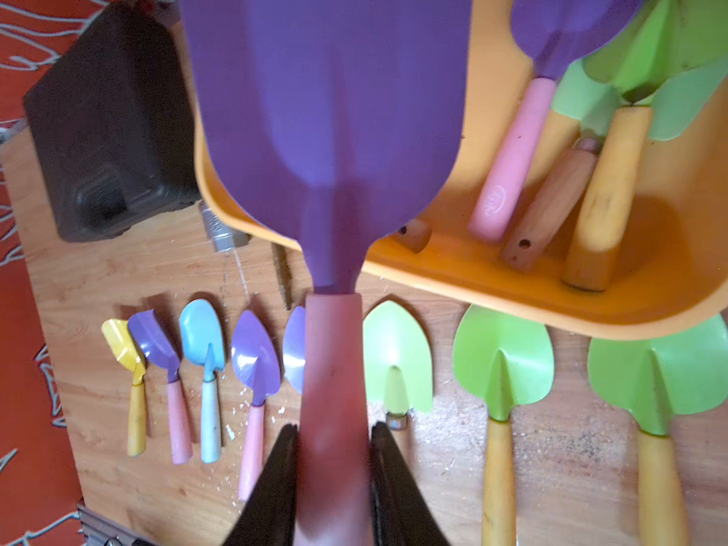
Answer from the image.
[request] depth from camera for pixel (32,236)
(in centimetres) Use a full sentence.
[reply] In this image, the depth of pixel (32,236) is roughly 51.7cm.
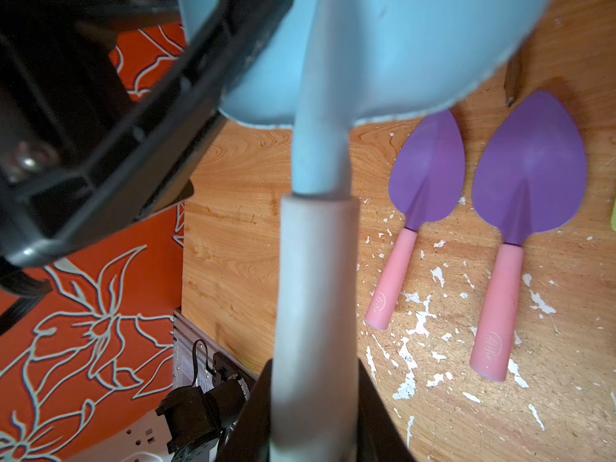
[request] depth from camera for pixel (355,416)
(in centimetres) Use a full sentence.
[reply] In this image, the depth of pixel (355,416) is roughly 6.9cm.
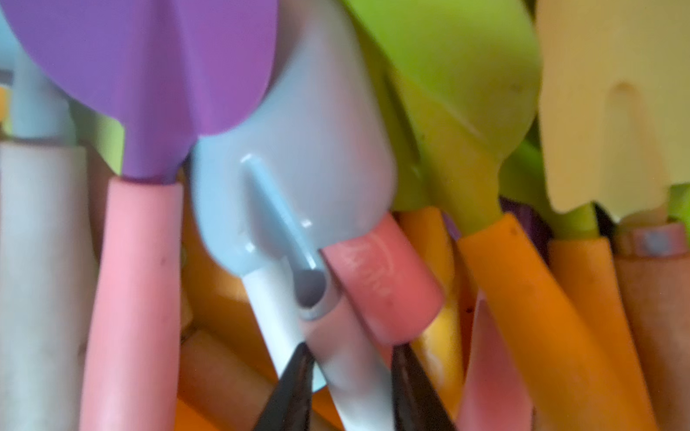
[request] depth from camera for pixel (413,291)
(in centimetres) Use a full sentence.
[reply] In this image, the depth of pixel (413,291) is roughly 8.3cm.
